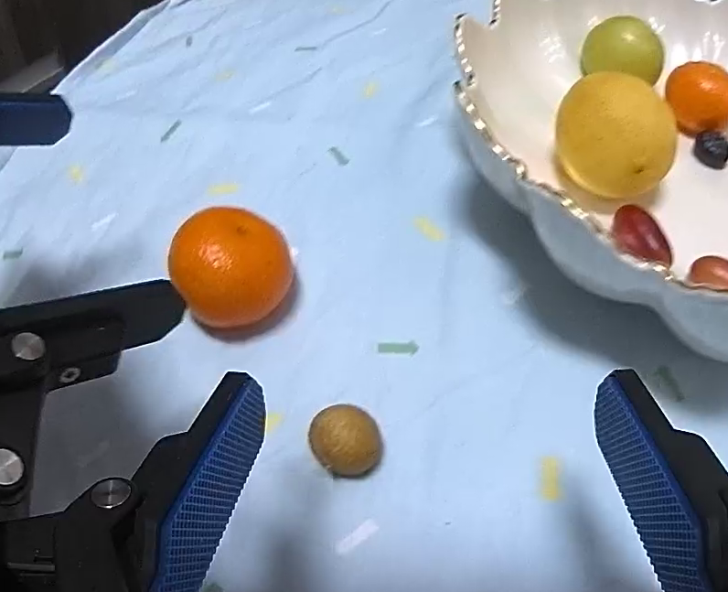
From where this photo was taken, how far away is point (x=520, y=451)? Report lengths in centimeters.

About 17.6 cm.

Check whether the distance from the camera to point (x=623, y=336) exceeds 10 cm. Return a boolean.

True

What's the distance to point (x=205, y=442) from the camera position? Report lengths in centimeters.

About 9.7 cm.

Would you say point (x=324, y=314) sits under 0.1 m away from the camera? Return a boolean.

False

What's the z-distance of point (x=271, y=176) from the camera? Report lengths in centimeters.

About 26.7 cm.

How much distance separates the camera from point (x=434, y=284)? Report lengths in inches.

About 8.8 in.

